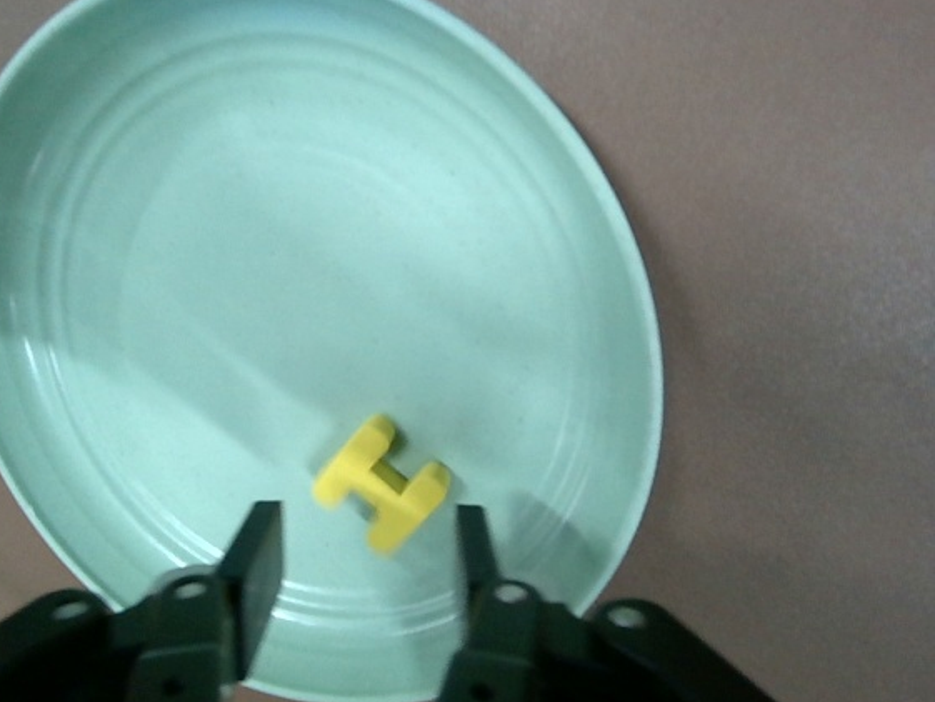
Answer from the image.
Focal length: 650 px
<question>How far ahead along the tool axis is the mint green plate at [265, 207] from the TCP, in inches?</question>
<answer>0.8 inches</answer>
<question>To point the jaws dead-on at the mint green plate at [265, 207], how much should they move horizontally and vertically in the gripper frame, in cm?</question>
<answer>Left 2.8 centimetres, then up 9.0 centimetres</answer>
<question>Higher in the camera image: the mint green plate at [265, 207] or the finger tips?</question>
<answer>The mint green plate at [265, 207]</answer>
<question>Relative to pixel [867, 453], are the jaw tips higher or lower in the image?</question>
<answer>Lower</answer>
